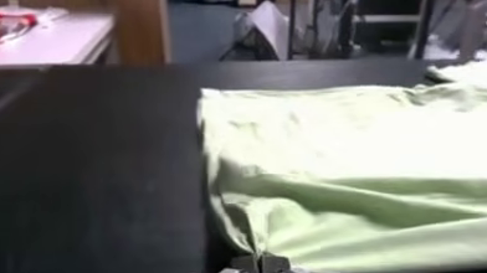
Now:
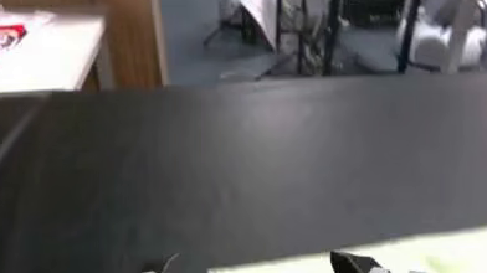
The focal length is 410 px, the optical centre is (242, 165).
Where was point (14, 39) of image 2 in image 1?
[24, 26]
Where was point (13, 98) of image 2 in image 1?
[14, 69]
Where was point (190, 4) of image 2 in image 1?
[206, 27]
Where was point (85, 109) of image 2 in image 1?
[82, 78]
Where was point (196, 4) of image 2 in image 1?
[212, 27]
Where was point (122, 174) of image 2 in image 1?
[109, 126]
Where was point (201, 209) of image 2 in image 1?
[183, 154]
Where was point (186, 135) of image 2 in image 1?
[178, 100]
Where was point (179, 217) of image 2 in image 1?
[159, 160]
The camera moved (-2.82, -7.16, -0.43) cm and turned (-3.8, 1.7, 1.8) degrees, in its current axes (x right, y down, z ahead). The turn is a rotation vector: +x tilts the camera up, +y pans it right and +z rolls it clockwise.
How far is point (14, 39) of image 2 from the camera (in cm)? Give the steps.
Same point in image 1: (24, 26)
Lens distortion: small
With the camera's turn undone = (24, 26) rotated by (3.8, -1.7, -1.8) degrees = (-2, 0)
Shift in y = 0 - 39 = -39 px
Pixels from centre = 0 - 165 = -165 px
Depth = (focal length * move down - pixels from centre * move ahead) / shift = (410 * (-7.16) - (-165) * (-0.43)) / (-39) = (-2935.6 - 70.95) / (-39) = -3006.55 / (-39) = 77.1 cm
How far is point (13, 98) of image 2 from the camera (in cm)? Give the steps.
Same point in image 1: (14, 69)
Lens distortion: small
With the camera's turn undone = (14, 69) rotated by (3.8, -1.7, -1.8) degrees = (-10, 46)
Shift in y = 46 - 98 = -52 px
Pixels from centre = 46 - 165 = -119 px
Depth = (focal length * move down - pixels from centre * move ahead) / shift = (410 * (-7.16) - (-119) * (-0.43)) / (-52) = (-2935.6 - 51.17) / (-52) = -2986.77 / (-52) = 57.4 cm
